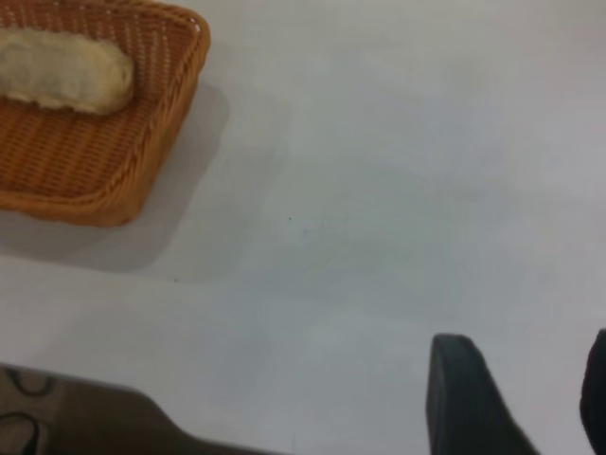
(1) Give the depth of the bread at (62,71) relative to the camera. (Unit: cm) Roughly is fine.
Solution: 48 centimeters
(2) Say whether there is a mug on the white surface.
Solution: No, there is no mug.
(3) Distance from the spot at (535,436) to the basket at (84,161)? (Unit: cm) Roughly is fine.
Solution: 41 centimeters
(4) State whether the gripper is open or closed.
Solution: It is open.
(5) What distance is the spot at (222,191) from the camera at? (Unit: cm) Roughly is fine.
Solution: 49 centimeters
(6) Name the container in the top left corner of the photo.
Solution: It is an orange-brown woven basket.
